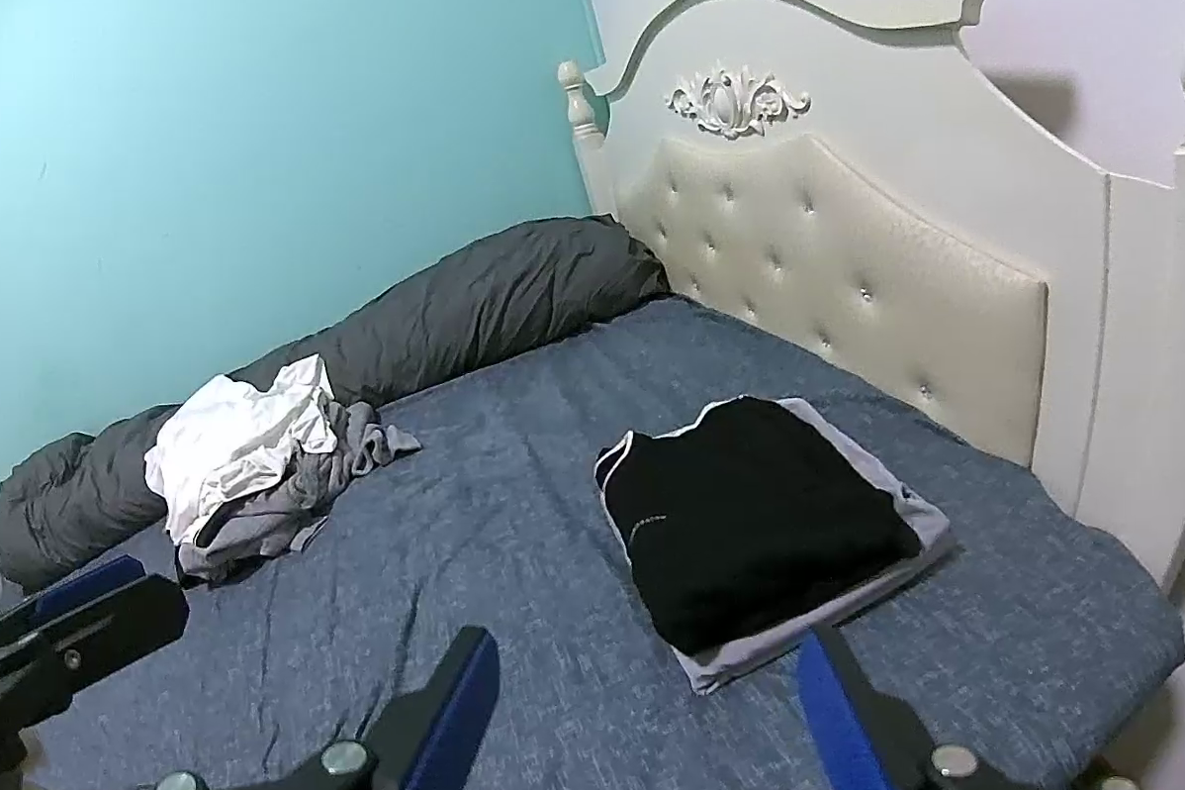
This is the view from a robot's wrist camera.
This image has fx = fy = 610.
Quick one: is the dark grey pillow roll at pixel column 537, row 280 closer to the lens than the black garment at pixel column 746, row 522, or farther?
Farther.
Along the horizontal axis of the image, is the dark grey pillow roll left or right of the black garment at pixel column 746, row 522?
Left.
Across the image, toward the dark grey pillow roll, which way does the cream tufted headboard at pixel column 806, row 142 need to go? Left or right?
Left.
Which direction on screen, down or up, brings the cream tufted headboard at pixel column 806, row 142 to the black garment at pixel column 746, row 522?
Down.
